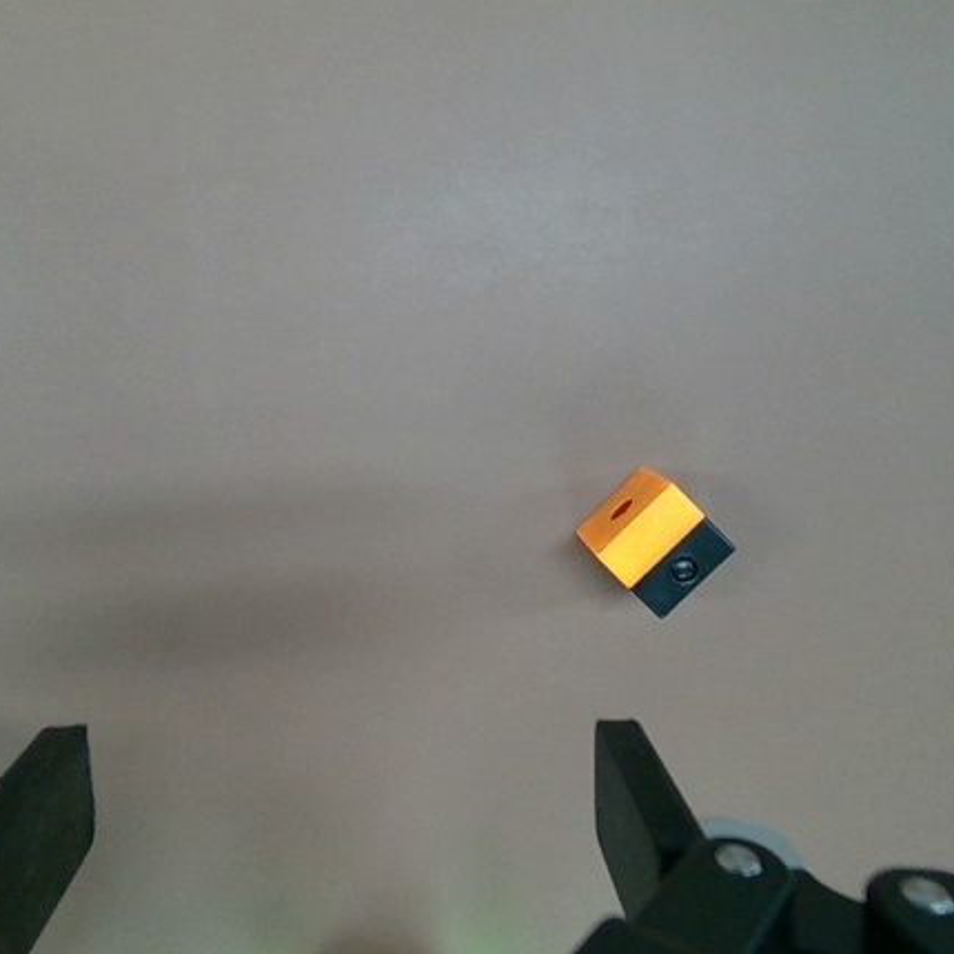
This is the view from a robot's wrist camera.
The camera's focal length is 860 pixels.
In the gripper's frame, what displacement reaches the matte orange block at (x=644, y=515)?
right: 17.8 centimetres, down: 4.9 centimetres, forward: 40.7 centimetres
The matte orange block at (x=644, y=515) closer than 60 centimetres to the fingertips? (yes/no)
yes
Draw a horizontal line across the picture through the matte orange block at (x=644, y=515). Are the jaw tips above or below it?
below
